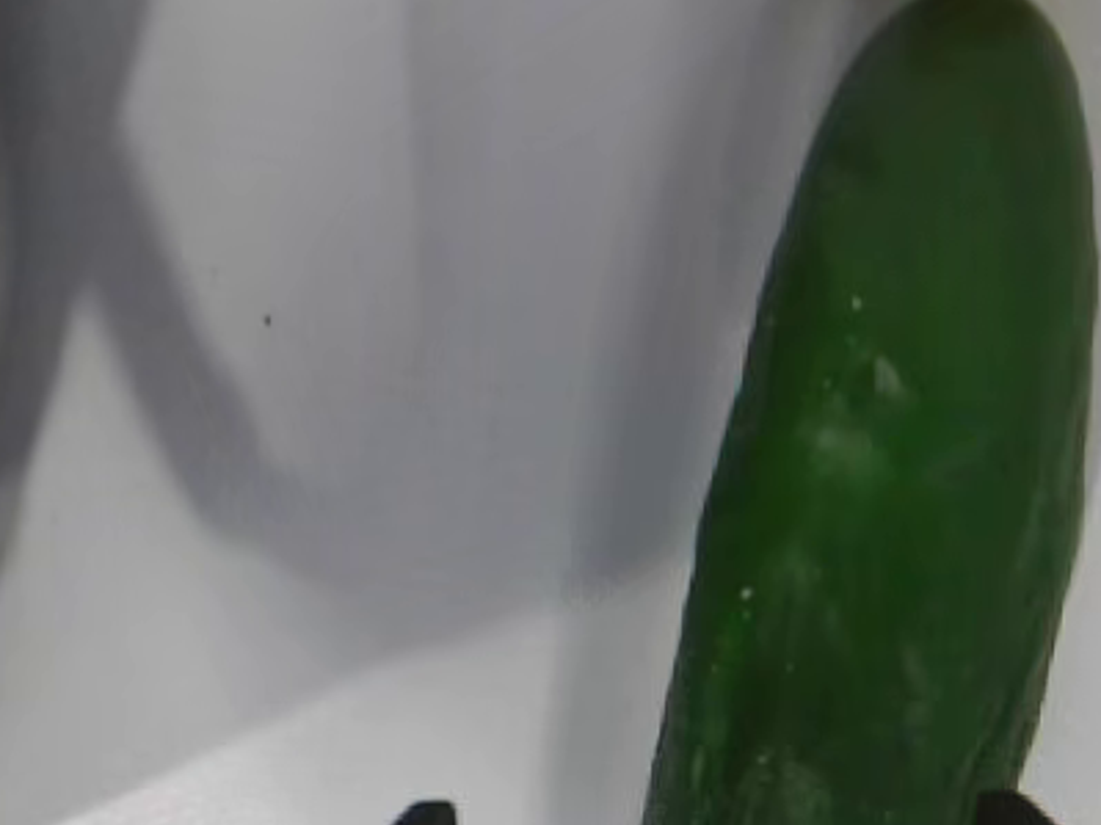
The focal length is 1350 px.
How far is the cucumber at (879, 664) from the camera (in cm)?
14.9
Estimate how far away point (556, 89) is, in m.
0.179
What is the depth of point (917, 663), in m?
0.141
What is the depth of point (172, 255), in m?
0.203
